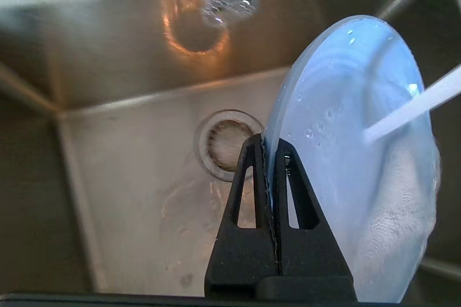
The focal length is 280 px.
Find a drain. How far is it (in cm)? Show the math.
Pixel: (230, 126)
Endpoints: (207, 169), (242, 112)
Apparent span = √((242 - 207)² + (169 - 112)²) = 67 px
True span ≈ 11.0 cm
Depth = focal length × true span / apparent span = 280 × 11.0 / 67 = 46.0 cm
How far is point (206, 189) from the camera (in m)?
0.427
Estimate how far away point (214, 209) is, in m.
0.424
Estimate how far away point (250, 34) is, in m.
0.349
